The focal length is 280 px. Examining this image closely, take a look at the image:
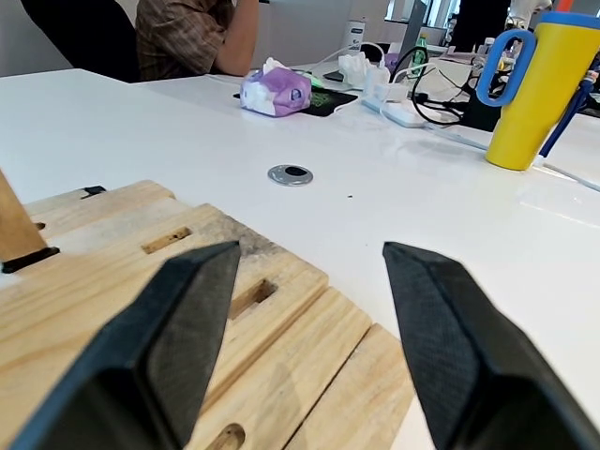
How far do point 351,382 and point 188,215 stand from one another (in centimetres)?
17.7

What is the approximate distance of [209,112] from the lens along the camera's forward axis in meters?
0.563

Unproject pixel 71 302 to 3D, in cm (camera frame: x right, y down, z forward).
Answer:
(-13.0, 3.6, 16.0)

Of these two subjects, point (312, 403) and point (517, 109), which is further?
point (517, 109)

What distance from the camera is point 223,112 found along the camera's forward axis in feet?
1.880

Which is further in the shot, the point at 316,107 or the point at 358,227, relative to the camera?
the point at 316,107

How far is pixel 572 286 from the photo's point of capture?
0.798 feet

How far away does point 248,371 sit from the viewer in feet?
0.465

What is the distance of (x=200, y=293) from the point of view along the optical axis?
0.240 feet

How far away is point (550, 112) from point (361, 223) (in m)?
0.349

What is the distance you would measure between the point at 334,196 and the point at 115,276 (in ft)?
0.758

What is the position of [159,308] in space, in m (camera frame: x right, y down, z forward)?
(-0.031, 0.015, 0.062)

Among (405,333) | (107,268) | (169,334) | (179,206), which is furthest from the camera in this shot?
(179,206)

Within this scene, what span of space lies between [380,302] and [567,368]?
0.121 metres

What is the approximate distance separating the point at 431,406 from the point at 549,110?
50.7 cm

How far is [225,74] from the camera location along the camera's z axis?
0.897 meters

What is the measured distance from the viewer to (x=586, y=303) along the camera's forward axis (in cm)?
22.8

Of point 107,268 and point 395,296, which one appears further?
point 107,268

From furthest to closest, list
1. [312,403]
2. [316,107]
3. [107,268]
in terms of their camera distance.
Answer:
[316,107] → [107,268] → [312,403]

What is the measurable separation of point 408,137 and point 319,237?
39.7cm

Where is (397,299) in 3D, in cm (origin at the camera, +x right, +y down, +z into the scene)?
(3.0, 2.0, 9.2)

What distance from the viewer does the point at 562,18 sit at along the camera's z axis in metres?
0.350

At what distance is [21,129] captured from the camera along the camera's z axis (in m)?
0.399
